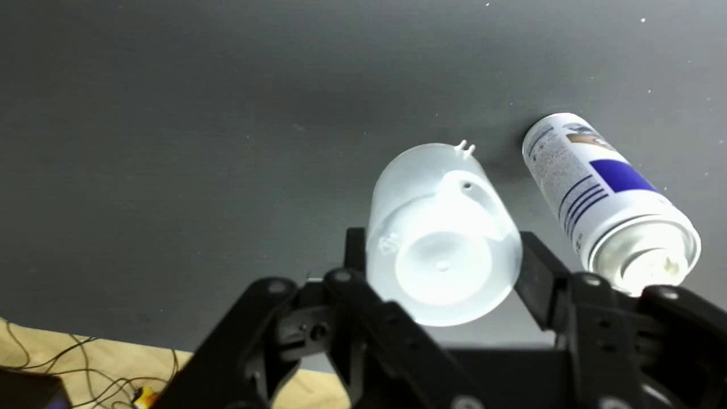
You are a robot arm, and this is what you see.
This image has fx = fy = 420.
Q1. Distance of the surface at (281, 291) relative to the black table at pixel (171, 170) (centimetres)? Round it. Answer in JSON.
A1. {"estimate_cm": 38}

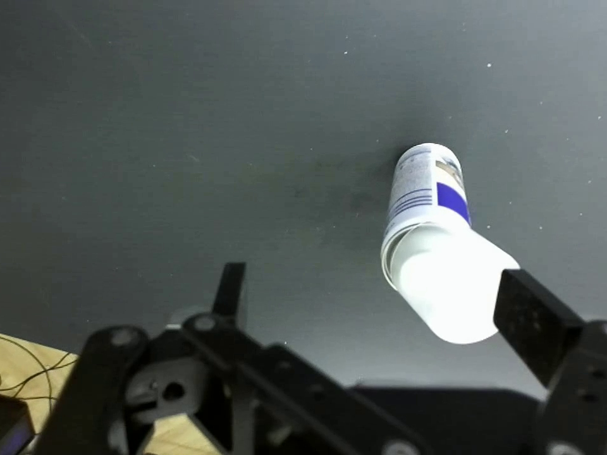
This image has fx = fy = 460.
Q2. Distance of the spray at pixel (426, 189) relative to the lid at pixel (448, 285) (centimetres)? Round it. Answer in JSON.
A2. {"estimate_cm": 10}

